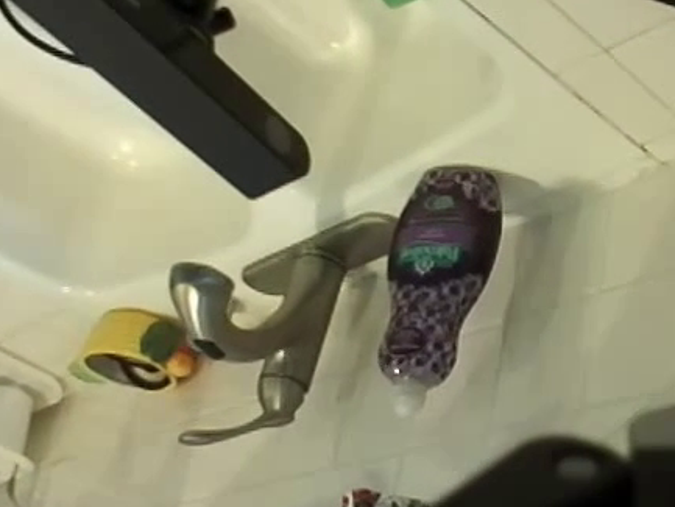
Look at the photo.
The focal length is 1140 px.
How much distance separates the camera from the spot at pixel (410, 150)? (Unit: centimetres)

The depth is 112.5 cm.

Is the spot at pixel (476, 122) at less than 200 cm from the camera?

yes

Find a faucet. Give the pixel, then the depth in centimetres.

(300, 304), 124.7 cm

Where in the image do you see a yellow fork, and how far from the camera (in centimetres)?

I don't see a yellow fork.

